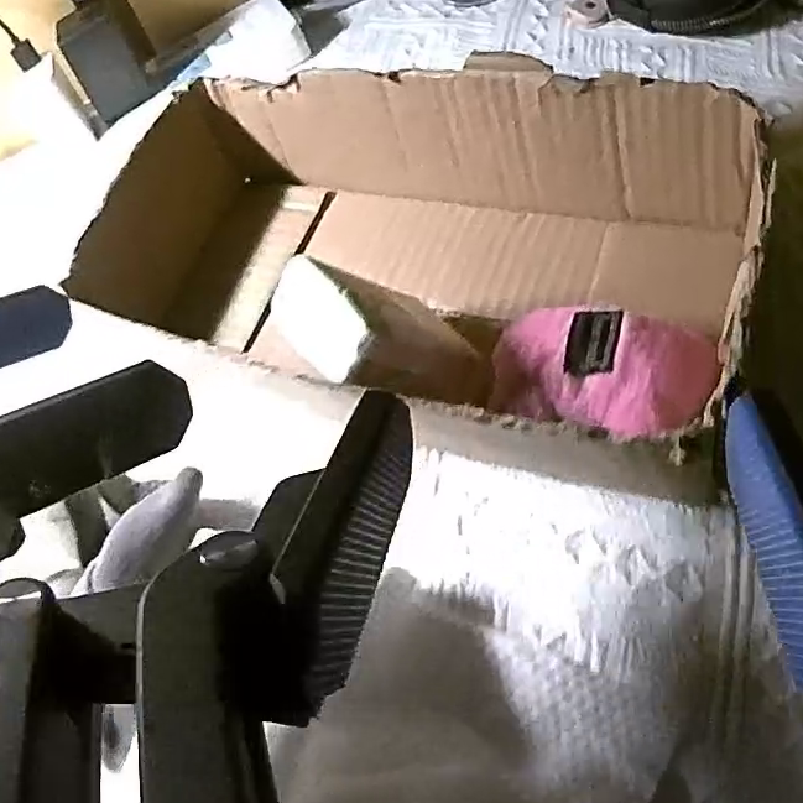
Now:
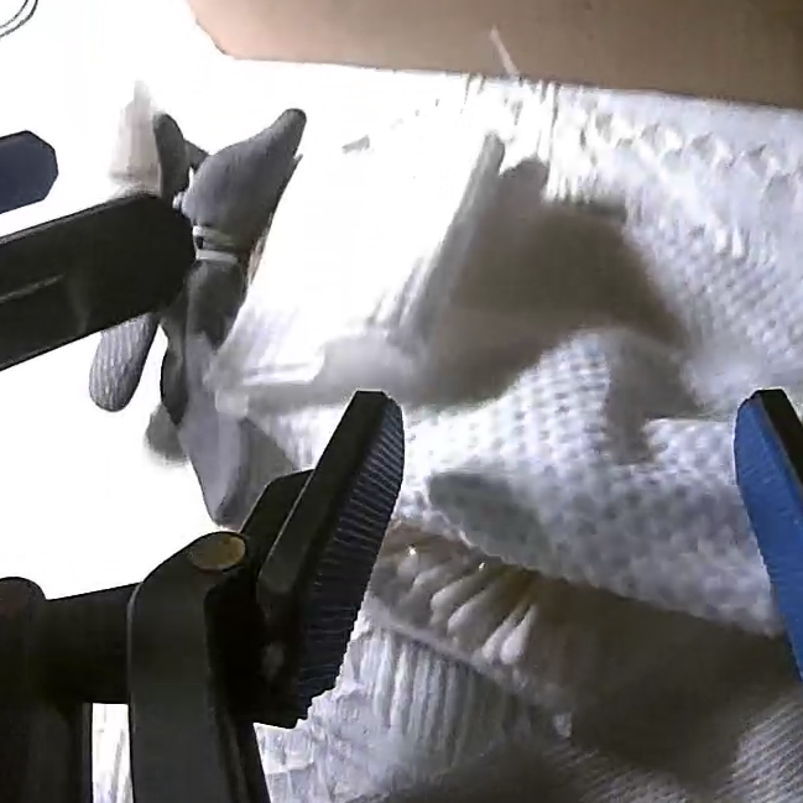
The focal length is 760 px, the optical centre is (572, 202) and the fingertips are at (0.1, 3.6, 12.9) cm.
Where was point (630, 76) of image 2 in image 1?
[509, 460]
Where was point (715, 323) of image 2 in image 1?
[563, 739]
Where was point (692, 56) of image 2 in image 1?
[565, 462]
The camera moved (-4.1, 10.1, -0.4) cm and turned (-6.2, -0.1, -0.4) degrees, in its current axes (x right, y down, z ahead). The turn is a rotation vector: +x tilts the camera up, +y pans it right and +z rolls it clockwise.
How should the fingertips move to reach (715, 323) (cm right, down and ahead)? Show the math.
In image 1: (563, 739)
Lens distortion: too large to triangulate
Estimated depth ≈ 19.8 cm
Right of the camera = (x - centre x) · depth / focal length = (715 - 572) · 19.8 / 760 = 3.7 cm
Down from the camera = (y - centre y) · depth / focal length = (323 - 202) · 19.8 / 760 = 3.2 cm
Offset = (right, down, depth) - fingertips = (3.7, 3.2, 19.8) - (0.1, 3.6, 12.9) = (3.6, -0.4, 6.9) cm
Would the fingertips close on that exact spot? no
